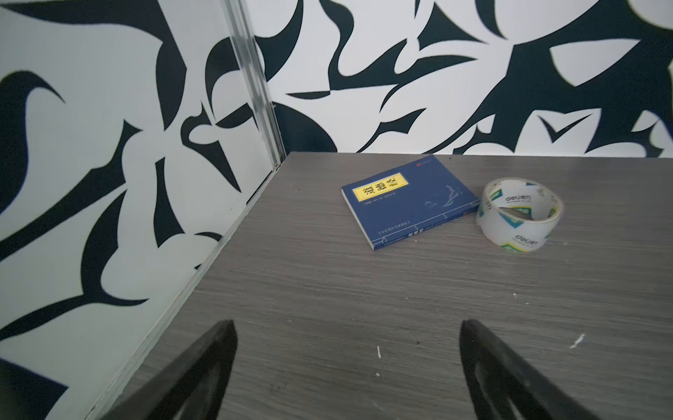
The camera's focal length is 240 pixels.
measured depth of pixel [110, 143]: 27.3 cm.
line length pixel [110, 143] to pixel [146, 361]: 23.1 cm.
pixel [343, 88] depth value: 49.0 cm.
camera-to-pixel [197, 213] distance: 39.6 cm.
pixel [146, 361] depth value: 25.0 cm.
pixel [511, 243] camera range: 29.4 cm.
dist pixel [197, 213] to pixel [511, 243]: 46.9 cm.
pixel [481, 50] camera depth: 41.0 cm.
